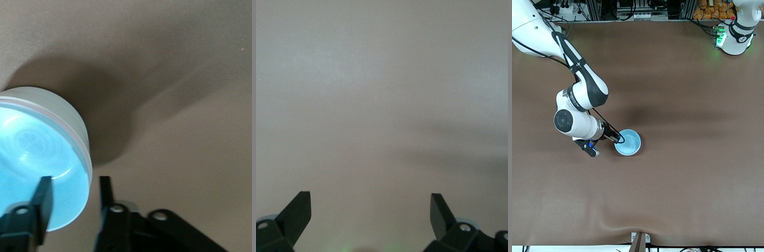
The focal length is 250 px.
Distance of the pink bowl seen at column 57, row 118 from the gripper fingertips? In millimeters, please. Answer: ~49 mm.
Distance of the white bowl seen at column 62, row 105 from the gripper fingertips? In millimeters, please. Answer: ~68 mm.
